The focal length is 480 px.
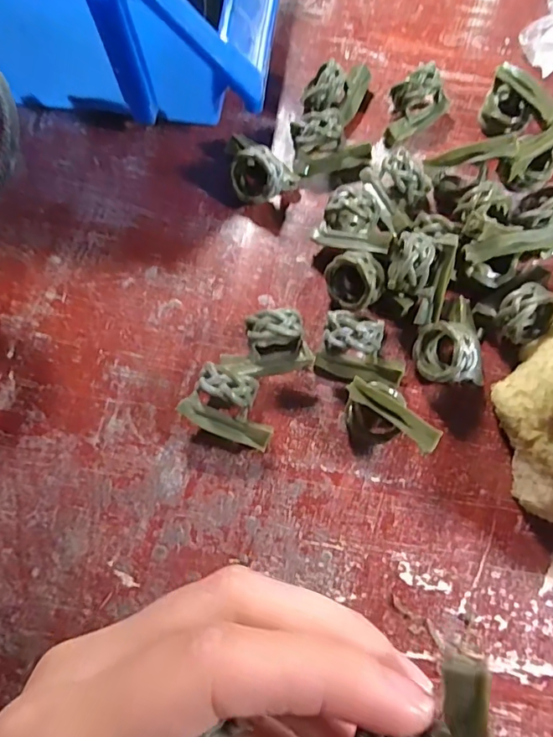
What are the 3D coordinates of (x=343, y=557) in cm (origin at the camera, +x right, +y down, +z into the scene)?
(2.6, 7.5, 19.0)

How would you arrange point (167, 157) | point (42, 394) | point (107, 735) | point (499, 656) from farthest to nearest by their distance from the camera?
point (167, 157) → point (42, 394) → point (499, 656) → point (107, 735)

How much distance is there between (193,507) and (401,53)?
0.258m

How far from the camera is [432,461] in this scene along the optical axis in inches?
7.87

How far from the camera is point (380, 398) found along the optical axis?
18.4 centimetres

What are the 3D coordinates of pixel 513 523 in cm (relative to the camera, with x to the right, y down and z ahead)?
(9.5, 6.2, 19.3)

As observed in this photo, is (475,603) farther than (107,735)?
Yes

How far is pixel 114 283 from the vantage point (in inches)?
8.80

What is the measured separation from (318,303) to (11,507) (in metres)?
0.157

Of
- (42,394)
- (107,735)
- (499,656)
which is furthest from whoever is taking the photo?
(42,394)

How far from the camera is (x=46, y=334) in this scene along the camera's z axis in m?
0.217

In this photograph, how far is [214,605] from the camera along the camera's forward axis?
108 mm

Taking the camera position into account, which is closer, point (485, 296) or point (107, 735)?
point (107, 735)

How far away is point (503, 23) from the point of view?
0.867 feet

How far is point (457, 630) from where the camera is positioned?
0.182 meters

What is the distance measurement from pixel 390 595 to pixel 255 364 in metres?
0.105

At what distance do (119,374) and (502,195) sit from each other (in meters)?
0.184

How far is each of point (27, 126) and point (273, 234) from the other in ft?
0.462

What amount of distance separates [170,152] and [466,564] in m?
0.234

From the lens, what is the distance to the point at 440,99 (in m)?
0.240

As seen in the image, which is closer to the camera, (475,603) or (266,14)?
(475,603)

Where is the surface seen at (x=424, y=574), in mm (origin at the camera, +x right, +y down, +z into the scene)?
(58, 81, 188)

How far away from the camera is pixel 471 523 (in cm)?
19.3
